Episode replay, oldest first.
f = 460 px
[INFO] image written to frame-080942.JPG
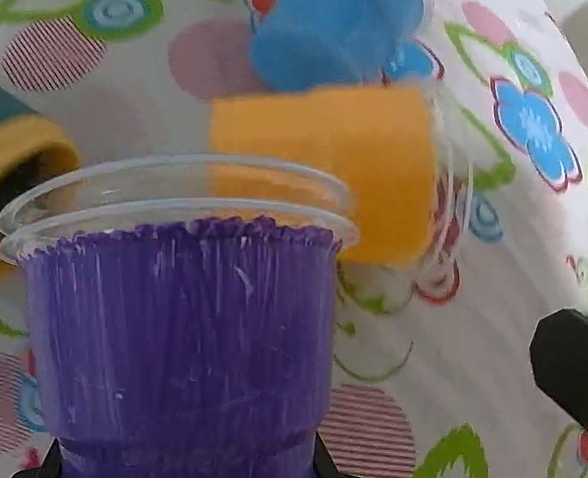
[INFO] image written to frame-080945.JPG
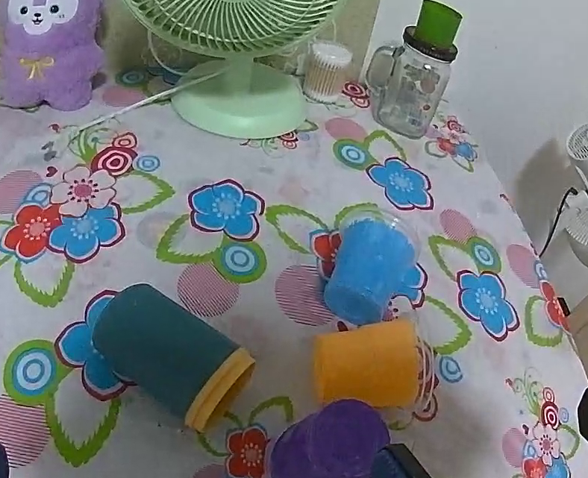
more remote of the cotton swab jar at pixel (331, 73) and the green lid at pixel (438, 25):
the cotton swab jar
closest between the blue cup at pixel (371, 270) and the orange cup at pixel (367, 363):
the orange cup
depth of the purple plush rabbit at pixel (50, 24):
449mm
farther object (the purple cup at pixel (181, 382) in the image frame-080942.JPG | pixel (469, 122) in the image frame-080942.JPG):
pixel (469, 122) in the image frame-080942.JPG
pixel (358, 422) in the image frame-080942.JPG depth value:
169mm
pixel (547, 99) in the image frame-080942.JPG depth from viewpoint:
297mm
